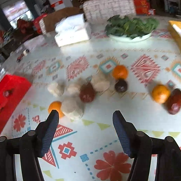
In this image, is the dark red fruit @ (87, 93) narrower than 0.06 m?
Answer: yes
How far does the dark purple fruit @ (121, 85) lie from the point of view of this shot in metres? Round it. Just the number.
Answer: 0.19
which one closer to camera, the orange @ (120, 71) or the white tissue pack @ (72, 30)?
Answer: orange
